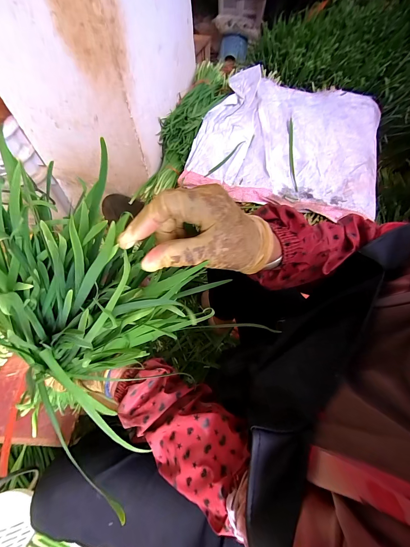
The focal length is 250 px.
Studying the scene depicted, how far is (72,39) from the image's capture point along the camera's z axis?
0.520m

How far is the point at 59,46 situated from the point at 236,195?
19.81 inches

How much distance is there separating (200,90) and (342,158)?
0.546 metres

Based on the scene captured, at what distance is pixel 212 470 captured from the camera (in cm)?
26.2

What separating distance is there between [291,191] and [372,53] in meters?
0.732

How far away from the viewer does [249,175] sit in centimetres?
73.0

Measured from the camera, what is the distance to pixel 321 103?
0.845 metres

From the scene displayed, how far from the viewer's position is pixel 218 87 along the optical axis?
93.6 centimetres

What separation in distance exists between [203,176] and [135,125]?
8.65 inches

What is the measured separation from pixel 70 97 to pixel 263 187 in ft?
1.774

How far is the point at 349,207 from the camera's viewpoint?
680 mm

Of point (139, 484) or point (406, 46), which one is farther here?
point (406, 46)

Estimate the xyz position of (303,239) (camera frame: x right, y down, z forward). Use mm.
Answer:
(105, -37, 270)

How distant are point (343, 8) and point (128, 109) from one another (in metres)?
1.245

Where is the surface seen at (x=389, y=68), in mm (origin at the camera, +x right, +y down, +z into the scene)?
(647, -719, 881)

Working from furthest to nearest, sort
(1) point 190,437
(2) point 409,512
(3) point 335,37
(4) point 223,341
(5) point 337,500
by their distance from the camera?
(3) point 335,37, (4) point 223,341, (1) point 190,437, (5) point 337,500, (2) point 409,512

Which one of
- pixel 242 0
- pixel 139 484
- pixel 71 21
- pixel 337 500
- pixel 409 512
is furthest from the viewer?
pixel 242 0

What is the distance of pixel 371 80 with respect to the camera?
882 mm

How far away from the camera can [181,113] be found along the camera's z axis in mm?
816

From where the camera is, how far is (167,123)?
2.657 feet

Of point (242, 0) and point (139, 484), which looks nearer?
point (139, 484)

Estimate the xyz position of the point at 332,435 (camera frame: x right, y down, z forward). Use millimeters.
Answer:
(96, 122, 189)
